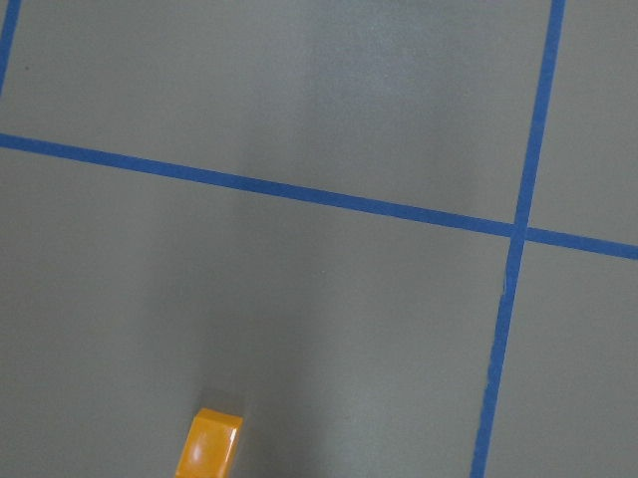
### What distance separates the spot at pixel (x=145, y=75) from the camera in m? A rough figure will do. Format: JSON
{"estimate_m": 0.34}

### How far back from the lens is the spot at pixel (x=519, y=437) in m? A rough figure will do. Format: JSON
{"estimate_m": 0.33}

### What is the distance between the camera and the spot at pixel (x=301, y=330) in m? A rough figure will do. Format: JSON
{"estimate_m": 0.33}

